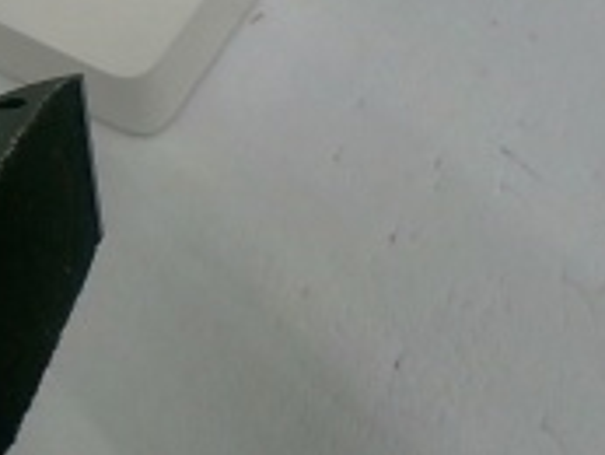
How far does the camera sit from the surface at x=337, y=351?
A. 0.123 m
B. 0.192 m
B. 0.192 m
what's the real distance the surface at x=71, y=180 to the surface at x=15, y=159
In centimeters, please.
1.9 cm
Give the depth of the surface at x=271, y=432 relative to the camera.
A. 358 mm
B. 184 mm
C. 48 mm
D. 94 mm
B. 184 mm
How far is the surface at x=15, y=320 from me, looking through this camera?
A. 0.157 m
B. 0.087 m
B. 0.087 m
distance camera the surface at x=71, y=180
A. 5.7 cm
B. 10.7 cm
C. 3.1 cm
B. 10.7 cm
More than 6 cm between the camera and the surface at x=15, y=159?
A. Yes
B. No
A. Yes
